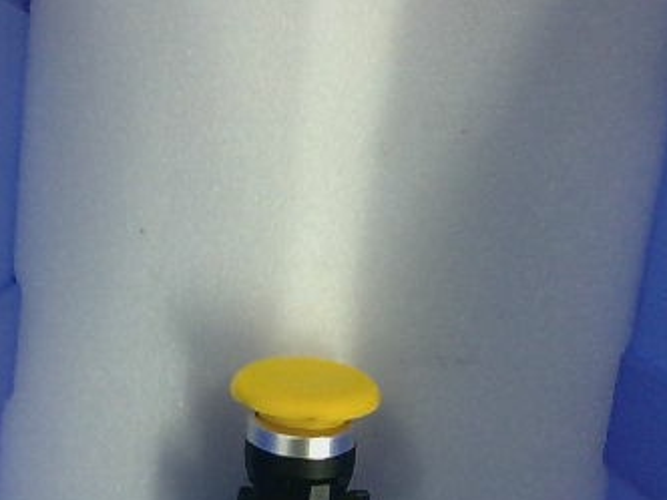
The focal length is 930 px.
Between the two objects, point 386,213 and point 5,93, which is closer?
point 5,93

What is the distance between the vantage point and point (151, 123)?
0.253 metres

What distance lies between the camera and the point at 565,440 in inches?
10.81

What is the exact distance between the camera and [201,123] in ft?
0.834

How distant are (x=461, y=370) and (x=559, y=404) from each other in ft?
0.099

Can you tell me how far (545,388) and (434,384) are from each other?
3.2cm

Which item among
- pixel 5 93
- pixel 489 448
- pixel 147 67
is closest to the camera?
pixel 5 93

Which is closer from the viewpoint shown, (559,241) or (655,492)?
(655,492)

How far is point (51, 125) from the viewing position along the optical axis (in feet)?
0.818

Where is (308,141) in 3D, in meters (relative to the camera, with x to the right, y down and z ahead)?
(-0.007, -0.030, 0.258)

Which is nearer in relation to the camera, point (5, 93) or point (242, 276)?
point (5, 93)

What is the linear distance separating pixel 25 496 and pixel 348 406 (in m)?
0.100

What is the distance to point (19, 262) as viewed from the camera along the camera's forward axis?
0.830ft

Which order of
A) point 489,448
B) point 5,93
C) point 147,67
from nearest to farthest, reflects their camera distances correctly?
point 5,93
point 147,67
point 489,448

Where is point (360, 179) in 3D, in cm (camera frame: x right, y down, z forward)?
(0.7, -1.9, 26.1)

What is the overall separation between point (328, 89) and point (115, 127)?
0.193 feet

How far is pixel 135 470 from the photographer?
264 millimetres

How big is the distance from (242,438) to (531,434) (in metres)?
0.084

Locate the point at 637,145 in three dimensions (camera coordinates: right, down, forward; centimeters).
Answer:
(8.3, -2.8, 26.5)

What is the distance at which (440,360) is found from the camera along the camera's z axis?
269 millimetres

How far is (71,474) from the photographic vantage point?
0.859 ft

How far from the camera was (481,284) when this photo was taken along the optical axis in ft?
0.877

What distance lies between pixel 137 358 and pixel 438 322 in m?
0.086
